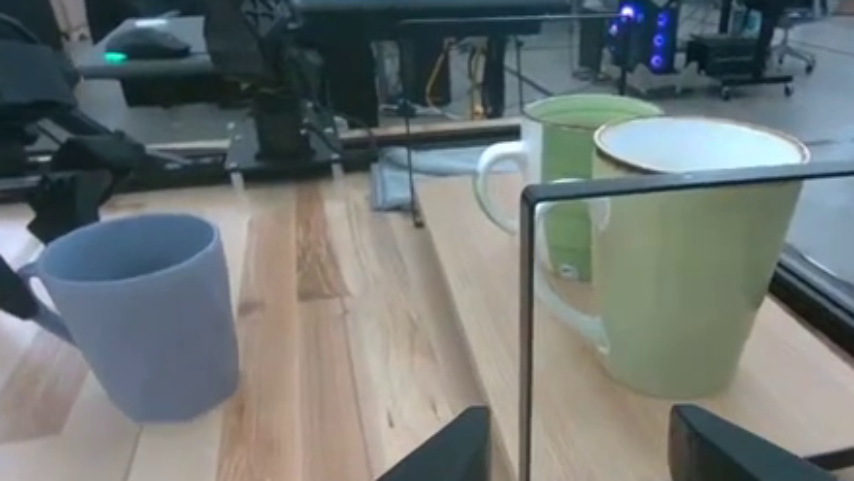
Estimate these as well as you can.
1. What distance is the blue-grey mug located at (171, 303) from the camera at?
The blue-grey mug located at (171, 303) sits about 324 millimetres away.
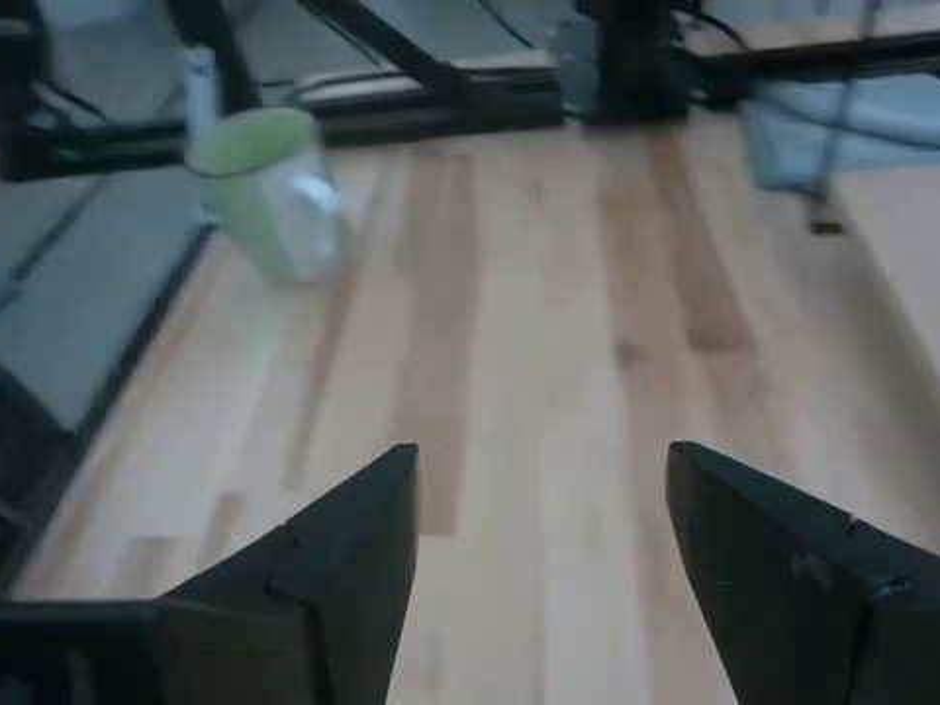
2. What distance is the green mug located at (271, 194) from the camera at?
The green mug located at (271, 194) sits about 398 millimetres away.
